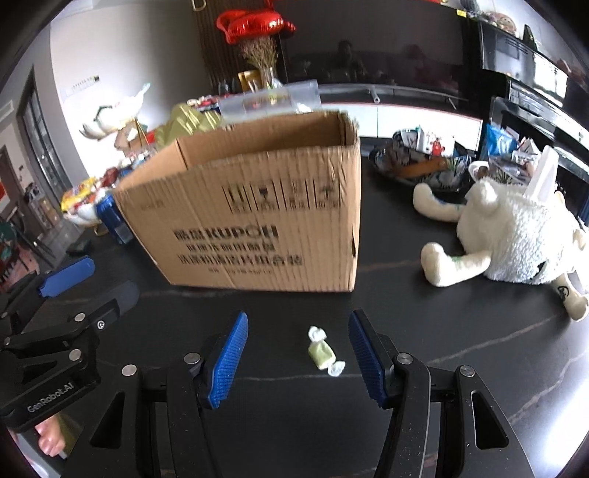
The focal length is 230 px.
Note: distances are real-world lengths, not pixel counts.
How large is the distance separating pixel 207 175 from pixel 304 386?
0.18 metres

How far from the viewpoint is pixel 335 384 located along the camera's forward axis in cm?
17.0

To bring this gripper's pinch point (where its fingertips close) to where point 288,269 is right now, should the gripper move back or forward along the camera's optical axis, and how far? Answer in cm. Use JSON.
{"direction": "forward", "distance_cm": 7.7}

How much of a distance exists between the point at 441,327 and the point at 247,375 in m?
0.19

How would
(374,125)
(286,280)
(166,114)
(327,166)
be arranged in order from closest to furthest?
(327,166) < (286,280) < (374,125) < (166,114)

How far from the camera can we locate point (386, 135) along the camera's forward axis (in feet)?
3.54

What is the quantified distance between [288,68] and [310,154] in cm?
150.0

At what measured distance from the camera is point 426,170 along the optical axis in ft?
0.96

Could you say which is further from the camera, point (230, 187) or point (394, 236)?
point (394, 236)

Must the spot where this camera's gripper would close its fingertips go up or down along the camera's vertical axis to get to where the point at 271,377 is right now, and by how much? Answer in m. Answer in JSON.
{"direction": "down", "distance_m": 0.075}

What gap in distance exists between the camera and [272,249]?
0.621 ft

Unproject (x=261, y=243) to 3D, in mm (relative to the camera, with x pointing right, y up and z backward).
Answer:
(-30, 8, -185)

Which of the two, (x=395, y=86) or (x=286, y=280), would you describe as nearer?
(x=286, y=280)

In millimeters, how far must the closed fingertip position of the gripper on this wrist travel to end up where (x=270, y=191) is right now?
82

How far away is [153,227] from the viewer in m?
0.19

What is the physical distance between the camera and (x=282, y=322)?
8.64 inches

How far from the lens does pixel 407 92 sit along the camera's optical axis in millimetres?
1054

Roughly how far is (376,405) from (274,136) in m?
0.30

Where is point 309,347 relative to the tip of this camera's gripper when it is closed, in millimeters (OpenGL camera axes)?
(9, -48, -62)

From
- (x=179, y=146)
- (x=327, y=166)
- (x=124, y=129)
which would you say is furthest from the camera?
(x=124, y=129)

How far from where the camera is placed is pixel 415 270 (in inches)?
9.24

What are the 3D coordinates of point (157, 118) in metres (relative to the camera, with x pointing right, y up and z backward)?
(-1.644, 1.568, -1.918)

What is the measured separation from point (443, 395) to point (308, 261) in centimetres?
15.0

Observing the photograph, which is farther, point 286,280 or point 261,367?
point 286,280

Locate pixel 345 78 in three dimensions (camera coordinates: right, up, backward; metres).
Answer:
(0.303, 1.111, -1.099)

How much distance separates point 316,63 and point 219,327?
1.53 meters

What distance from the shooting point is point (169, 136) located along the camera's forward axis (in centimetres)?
38.1
